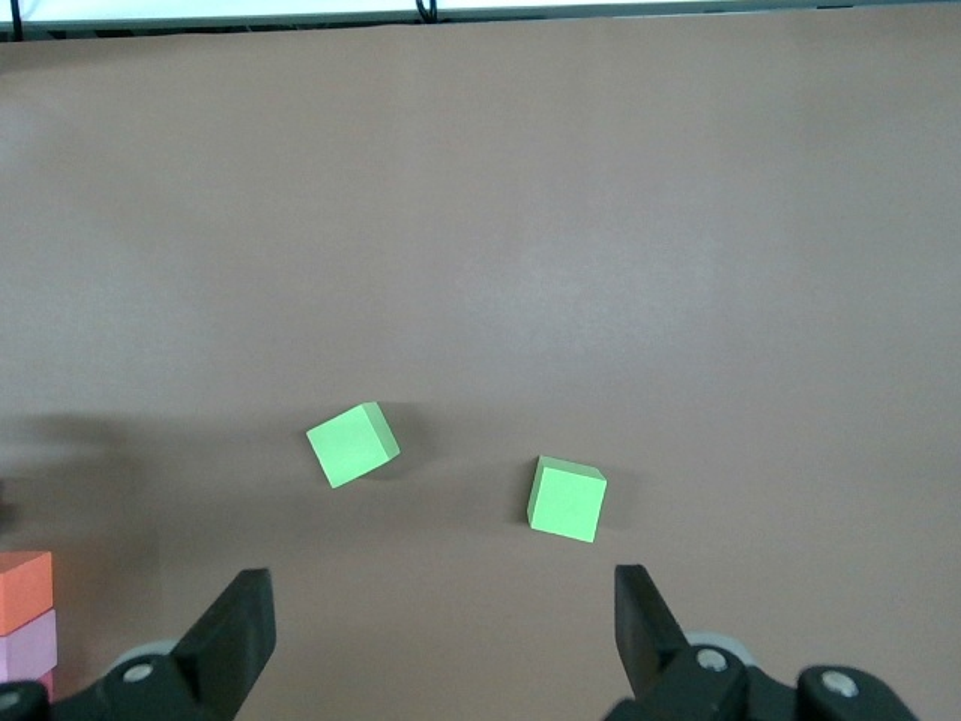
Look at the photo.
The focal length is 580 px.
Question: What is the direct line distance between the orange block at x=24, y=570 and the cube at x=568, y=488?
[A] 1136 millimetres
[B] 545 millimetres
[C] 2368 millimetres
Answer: B

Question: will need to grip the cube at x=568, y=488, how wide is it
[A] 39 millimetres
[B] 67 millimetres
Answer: B

